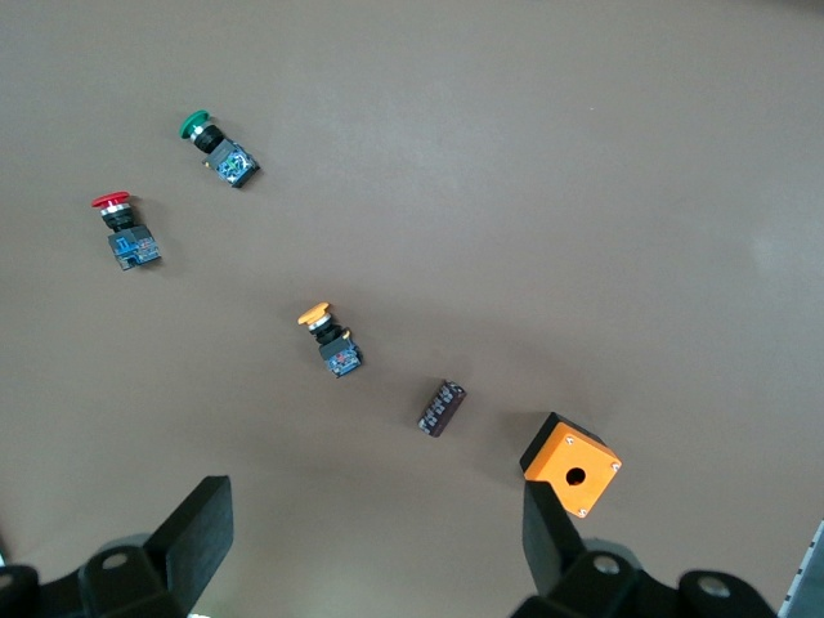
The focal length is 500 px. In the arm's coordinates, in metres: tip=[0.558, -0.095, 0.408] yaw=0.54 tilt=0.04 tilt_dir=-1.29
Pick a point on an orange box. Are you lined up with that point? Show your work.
Orange box: pixel (568, 457)
Where the gripper would land: (405, 308)
Gap right in the image ~ 0.174 m
Gap up in the image ~ -0.155 m
Image right, in the arm's axes = (cos(yaw), sin(yaw)) = (cos(0.54), sin(0.54)) = (0.858, 0.514)
Image up, in the arm's axes = (-sin(yaw), cos(yaw)) = (-0.514, 0.858)
Move = gap right * image right + gap up * image up = 0.174 * (0.858, 0.514) + (-0.155) * (-0.514, 0.858) = (0.229, -0.044) m
Goal = tip + move = (0.558, -0.095) + (0.229, -0.044) = (0.787, -0.139) m
Distance to move = sqrt(0.229**2 + (-0.044)**2) = 0.233 m
Lined up (within 0.02 m)? 0.233 >= 0.02, so no
